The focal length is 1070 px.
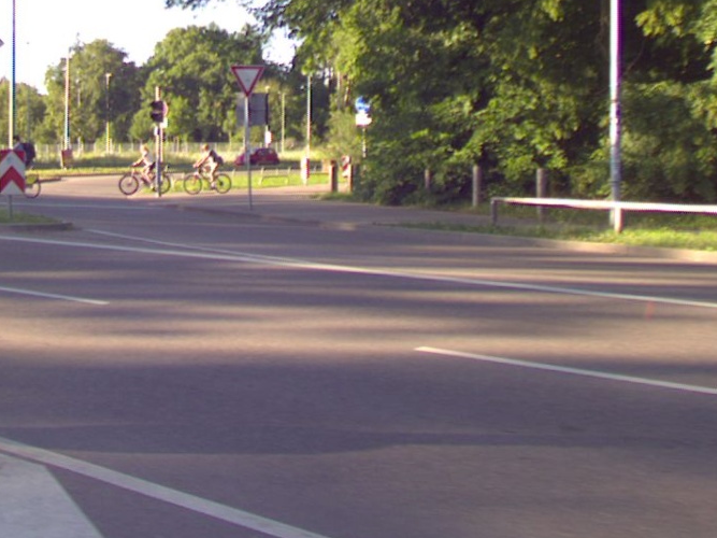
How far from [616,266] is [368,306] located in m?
5.30

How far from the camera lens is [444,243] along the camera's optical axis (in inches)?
692

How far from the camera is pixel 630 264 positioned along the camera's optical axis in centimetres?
1458

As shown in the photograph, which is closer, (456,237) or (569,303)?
(569,303)

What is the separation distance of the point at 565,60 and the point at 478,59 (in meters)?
1.91

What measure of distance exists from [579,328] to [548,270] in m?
4.49

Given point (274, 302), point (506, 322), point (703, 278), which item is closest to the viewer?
point (506, 322)

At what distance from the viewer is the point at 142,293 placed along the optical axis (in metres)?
10.2

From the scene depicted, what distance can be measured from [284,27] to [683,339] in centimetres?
1939

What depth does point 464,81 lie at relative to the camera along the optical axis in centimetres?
2519

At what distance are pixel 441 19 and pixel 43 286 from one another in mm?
18119

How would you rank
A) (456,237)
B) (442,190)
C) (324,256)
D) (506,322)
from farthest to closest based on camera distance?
(442,190)
(456,237)
(324,256)
(506,322)

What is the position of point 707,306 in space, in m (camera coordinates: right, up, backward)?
(2.89, -0.26, -10.12)

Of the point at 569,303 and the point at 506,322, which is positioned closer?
the point at 506,322

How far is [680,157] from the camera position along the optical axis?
21398 millimetres

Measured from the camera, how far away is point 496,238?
17502mm

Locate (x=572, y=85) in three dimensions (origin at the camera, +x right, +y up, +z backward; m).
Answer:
(4.47, 3.85, -24.15)

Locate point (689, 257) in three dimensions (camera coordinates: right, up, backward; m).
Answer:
(4.15, 0.21, -15.15)

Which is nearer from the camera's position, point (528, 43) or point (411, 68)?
point (528, 43)

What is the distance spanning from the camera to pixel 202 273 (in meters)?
11.9

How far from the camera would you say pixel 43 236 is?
16.2 m

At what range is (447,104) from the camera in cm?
2466

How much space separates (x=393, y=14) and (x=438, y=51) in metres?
2.25
